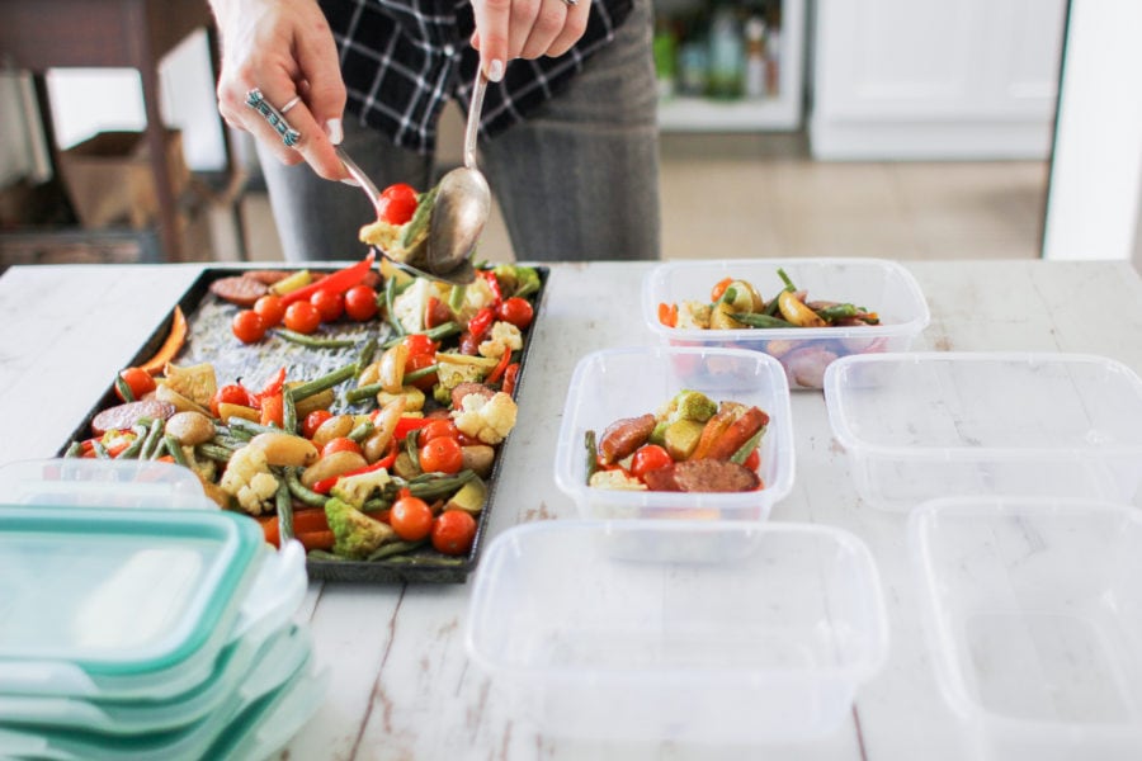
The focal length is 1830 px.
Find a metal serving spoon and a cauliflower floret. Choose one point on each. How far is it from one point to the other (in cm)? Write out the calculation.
Metal serving spoon: at (461, 203), depth ≈ 113.4 cm
Cauliflower floret: at (250, 480), depth ≈ 96.6 cm
Gap in the image plane ≈ 19.1 cm
Depth gap = 113.4 − 96.6 = 16.8 cm
Total distance = √(gap in the image plane² + depth gap²) = √(19.1² + 16.8²) = 25.4 cm
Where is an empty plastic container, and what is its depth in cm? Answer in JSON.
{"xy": [679, 628], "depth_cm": 89.1}
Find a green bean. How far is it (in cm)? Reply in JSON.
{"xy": [314, 340], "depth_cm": 115.3}
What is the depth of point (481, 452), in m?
0.994
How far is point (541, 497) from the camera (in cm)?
99.5
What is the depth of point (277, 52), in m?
1.072
